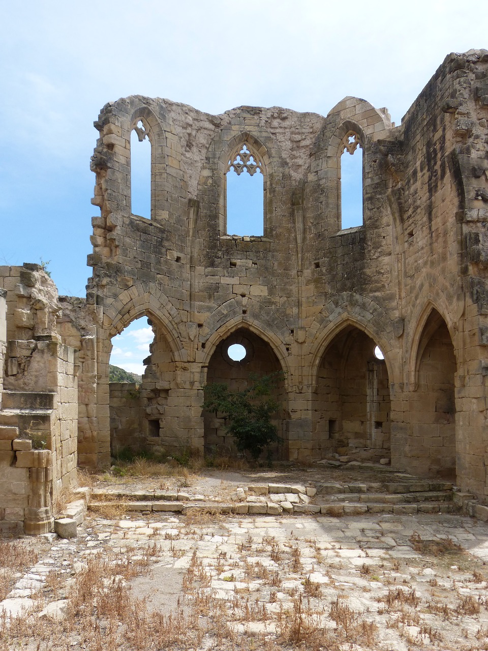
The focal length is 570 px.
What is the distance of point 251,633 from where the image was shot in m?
4.20

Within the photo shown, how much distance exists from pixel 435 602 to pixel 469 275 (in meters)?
5.80

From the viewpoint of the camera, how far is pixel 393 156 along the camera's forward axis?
12.4 metres

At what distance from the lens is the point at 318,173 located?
14.1 meters

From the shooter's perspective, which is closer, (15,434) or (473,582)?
(473,582)

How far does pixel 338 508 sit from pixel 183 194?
27.9ft

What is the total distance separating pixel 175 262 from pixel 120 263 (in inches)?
63.5

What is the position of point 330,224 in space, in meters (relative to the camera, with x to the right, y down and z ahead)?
(2.08, -2.45, 13.76)

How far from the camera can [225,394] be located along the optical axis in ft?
42.5

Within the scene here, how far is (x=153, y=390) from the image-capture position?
44.6 feet

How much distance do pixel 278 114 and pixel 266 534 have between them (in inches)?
439

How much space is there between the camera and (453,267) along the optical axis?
9.77 metres

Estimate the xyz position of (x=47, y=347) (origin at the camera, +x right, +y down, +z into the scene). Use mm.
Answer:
(-2633, 289, 7605)

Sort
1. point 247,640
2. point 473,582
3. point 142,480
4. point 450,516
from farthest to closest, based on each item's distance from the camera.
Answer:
point 142,480
point 450,516
point 473,582
point 247,640

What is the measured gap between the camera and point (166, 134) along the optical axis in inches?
535

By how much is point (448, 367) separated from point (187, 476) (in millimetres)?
5695

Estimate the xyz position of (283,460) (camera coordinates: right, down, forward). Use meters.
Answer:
(0.96, 3.26, 13.75)

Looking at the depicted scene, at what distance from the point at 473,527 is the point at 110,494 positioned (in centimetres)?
524

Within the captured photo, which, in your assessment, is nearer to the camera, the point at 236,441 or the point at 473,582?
the point at 473,582

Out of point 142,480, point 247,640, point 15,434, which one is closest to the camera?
point 247,640

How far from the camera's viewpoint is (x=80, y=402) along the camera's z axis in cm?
1111

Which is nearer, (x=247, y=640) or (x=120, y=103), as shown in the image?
(x=247, y=640)

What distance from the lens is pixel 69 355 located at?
849 centimetres
